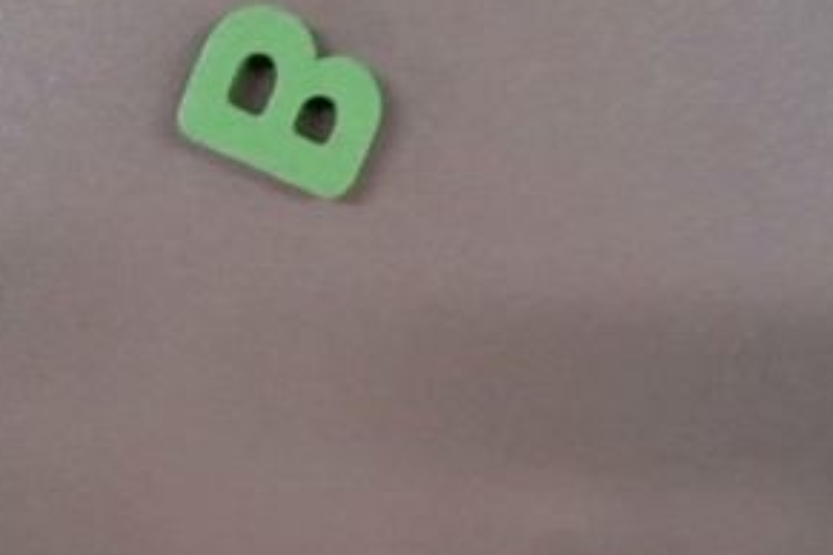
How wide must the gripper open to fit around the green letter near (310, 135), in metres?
About 0.022 metres.
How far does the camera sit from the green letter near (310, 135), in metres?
About 0.188 metres.
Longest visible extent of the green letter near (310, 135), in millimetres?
About 31 millimetres.
